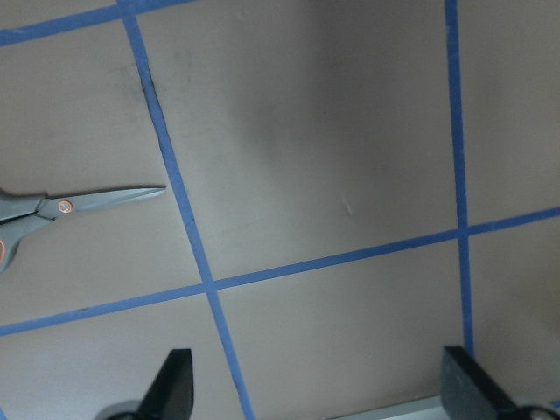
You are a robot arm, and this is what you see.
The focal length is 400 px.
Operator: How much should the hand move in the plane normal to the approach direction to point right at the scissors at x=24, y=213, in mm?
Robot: You'd move 225 mm left and 37 mm up.
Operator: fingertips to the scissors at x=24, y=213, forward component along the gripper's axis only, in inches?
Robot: Around 7.0 in to go.
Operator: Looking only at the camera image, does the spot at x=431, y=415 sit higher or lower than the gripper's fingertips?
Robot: In the camera image, the spot at x=431, y=415 appears lower than the gripper's fingertips.
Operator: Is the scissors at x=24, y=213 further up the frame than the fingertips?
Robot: Yes.
